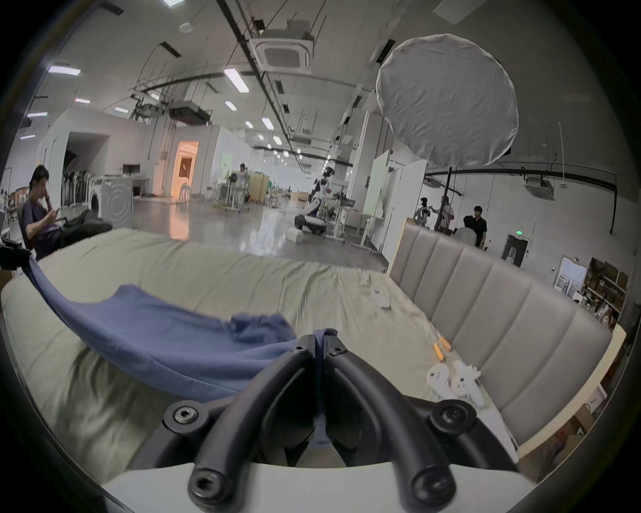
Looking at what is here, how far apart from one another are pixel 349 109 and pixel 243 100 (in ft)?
13.08

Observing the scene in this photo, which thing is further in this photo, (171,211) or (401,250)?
(171,211)

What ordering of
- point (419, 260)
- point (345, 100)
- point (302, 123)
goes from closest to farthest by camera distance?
point (419, 260), point (345, 100), point (302, 123)

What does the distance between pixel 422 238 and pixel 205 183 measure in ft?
24.25

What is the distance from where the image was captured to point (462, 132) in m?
0.70

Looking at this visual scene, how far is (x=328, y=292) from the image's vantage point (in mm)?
783

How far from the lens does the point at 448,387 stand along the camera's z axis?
1.109ft

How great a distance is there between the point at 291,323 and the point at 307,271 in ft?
1.40

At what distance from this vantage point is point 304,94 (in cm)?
528.4

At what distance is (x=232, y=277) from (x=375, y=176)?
417.5cm

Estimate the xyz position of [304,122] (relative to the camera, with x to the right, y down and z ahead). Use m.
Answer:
(-0.679, -5.651, 6.653)

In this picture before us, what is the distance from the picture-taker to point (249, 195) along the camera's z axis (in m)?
6.71

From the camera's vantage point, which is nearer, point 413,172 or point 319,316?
point 319,316

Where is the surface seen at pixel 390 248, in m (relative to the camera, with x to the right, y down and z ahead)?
(1.197, -0.134, 3.120)

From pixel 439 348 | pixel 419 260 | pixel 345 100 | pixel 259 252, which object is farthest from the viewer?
pixel 345 100

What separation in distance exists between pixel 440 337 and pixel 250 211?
5793mm

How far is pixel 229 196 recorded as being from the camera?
5643mm

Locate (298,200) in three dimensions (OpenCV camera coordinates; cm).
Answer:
(-85.0, -211.0, 693.2)

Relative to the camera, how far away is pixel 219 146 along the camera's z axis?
570.4 centimetres

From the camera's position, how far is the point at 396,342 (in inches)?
21.31

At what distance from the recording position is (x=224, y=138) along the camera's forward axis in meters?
5.79

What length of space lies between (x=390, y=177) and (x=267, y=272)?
381.4 centimetres

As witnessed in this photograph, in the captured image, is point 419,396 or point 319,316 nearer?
point 419,396
